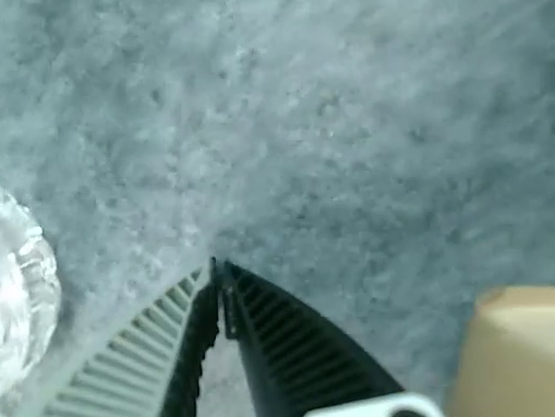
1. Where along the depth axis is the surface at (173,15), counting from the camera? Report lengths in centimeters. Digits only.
12.3
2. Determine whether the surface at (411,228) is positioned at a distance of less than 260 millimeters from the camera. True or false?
True
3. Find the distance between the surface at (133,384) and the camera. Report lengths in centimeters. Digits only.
8.6
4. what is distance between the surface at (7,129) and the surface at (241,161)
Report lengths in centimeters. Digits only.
6.9
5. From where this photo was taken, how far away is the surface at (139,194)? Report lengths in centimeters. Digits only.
14.2
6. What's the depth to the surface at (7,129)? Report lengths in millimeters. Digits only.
139
